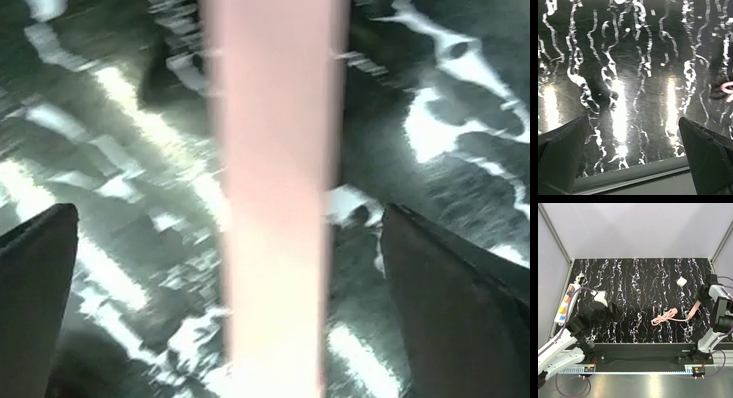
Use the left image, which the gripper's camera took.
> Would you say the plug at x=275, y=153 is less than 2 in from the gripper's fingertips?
yes
